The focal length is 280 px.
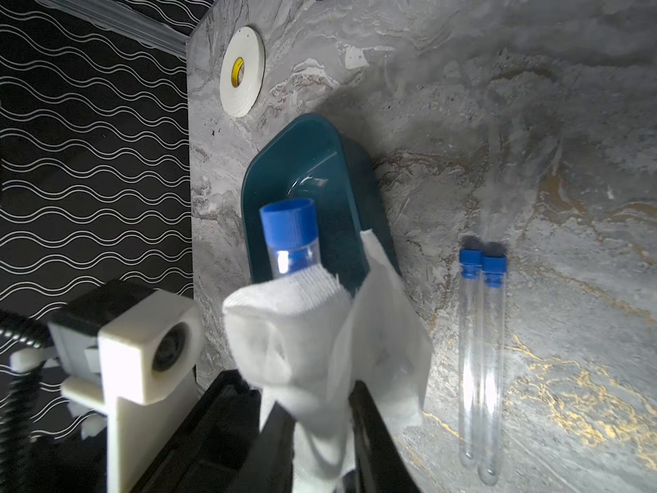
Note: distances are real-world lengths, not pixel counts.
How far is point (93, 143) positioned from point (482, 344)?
2.394ft

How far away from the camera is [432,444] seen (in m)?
0.247

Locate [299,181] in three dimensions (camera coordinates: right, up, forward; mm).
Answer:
(-37, 77, 346)

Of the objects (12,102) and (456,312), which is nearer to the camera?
(456,312)

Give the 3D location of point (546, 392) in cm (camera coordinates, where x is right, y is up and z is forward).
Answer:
(14.7, -9.2, 18.8)

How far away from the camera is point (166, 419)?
0.134 m

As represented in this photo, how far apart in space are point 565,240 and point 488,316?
0.069m

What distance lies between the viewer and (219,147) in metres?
0.508

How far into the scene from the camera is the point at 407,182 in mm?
252

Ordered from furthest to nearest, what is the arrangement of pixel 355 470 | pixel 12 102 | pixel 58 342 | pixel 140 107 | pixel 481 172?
pixel 140 107, pixel 12 102, pixel 481 172, pixel 58 342, pixel 355 470

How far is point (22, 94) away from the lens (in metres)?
0.479

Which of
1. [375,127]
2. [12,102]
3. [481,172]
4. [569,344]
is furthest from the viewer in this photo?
[12,102]

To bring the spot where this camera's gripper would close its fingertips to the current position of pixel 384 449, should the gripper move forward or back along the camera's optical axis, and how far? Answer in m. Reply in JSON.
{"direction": "back", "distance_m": 0.031}

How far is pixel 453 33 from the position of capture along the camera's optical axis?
218mm

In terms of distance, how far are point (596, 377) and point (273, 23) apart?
0.486m

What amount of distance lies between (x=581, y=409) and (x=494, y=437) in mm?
63

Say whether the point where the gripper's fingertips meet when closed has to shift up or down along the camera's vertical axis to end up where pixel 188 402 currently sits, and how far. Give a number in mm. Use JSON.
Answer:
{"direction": "down", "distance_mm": 28}

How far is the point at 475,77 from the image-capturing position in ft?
0.685

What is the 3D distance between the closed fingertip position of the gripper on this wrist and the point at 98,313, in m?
0.096

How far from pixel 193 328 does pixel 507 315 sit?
0.208 meters

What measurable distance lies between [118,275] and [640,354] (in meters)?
0.753

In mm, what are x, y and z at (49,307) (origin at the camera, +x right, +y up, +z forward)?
(-516, -105, 508)

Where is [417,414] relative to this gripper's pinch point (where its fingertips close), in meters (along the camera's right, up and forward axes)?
(0.037, -0.016, 0.020)

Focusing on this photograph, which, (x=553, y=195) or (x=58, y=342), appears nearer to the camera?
(x=58, y=342)

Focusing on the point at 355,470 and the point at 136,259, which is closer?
the point at 355,470

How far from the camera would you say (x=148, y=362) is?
0.103 meters

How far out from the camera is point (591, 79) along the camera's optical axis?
16.5 centimetres
